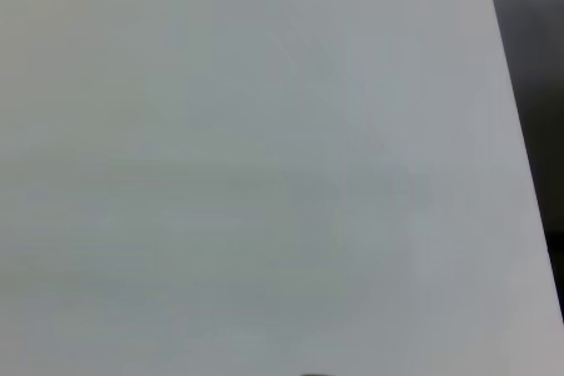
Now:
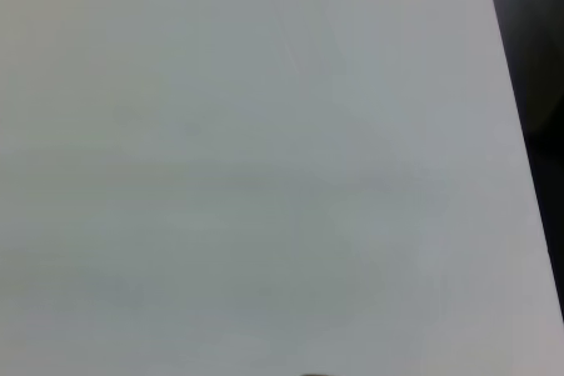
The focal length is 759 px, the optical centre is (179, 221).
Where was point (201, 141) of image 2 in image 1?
[201, 142]
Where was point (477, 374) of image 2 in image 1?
[475, 374]
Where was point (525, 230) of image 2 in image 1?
[524, 230]
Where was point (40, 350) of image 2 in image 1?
[40, 350]
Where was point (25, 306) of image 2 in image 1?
[25, 306]
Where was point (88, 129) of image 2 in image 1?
[87, 129]
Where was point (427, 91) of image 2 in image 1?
[425, 92]
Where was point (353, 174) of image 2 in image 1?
[352, 174]
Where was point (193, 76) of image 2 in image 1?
[192, 77]
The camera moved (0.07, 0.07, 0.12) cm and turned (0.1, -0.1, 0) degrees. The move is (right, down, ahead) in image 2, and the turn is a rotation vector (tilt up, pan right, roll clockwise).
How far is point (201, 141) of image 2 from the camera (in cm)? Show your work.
Match in image 1: (201, 142)
Lens distortion: small
With the camera's turn undone = (201, 142) rotated by (-0.1, 0.1, 0) degrees = (202, 143)
Shift in y = 143 - 141 = 2 px, too small to triangulate
Depth ~ 55.6 cm
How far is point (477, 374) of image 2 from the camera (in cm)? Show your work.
Match in image 1: (475, 374)
Lens distortion: small
With the camera's turn undone = (475, 374) rotated by (-0.1, 0.1, 0) degrees = (477, 375)
Shift in y = 375 - 374 = 1 px, too small to triangulate
Depth ~ 47.4 cm
